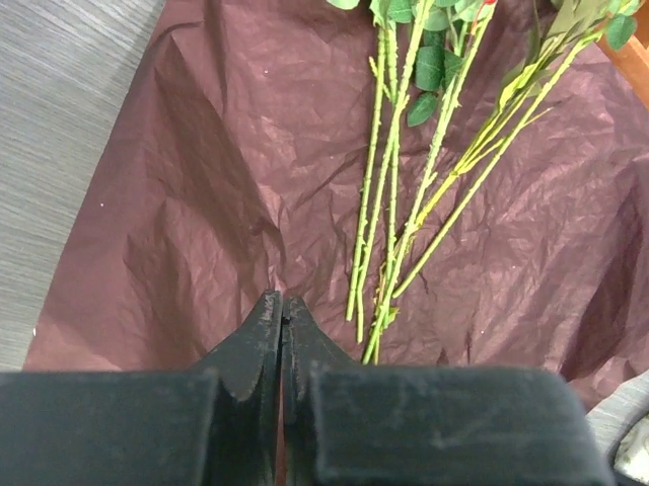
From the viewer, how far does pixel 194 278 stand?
0.795 feet

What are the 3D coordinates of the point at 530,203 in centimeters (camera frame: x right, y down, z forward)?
(19.0, -3.7, 42.2)

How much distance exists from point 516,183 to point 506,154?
3.0cm

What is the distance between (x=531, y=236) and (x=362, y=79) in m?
0.224

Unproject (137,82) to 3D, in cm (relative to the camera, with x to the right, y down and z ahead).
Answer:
(-9.6, -8.2, 21.6)

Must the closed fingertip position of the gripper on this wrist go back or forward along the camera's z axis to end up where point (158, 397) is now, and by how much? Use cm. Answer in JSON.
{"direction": "back", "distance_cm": 11.7}

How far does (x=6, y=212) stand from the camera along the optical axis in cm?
25.2

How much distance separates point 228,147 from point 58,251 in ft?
0.433

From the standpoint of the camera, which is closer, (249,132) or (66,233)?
(66,233)

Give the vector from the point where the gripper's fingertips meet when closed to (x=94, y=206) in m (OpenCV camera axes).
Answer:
(-0.085, -0.035, 0.036)

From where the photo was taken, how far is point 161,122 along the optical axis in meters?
0.219

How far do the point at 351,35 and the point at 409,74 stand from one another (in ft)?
0.167

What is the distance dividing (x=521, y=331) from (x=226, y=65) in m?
0.367

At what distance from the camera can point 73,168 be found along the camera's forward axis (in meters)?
0.263

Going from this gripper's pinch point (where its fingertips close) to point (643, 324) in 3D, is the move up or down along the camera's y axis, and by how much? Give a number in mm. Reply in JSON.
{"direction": "down", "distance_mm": 52}

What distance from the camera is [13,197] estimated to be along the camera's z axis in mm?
252

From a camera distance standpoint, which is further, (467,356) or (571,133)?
(467,356)

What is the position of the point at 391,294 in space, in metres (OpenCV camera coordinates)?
(0.061, 0.047, 0.411)

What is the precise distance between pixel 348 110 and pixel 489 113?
0.397 ft

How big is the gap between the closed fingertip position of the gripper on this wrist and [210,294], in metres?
0.122

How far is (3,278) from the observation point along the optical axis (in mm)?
261

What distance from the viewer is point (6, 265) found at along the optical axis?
26.0 centimetres

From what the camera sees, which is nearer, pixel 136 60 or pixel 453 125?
pixel 136 60

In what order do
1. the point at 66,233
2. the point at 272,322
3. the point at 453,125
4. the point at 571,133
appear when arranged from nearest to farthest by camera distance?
the point at 272,322 → the point at 66,233 → the point at 453,125 → the point at 571,133

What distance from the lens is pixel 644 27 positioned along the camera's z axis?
41.3cm

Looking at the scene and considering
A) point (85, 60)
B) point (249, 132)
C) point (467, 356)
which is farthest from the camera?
point (467, 356)

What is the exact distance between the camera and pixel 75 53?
247 mm
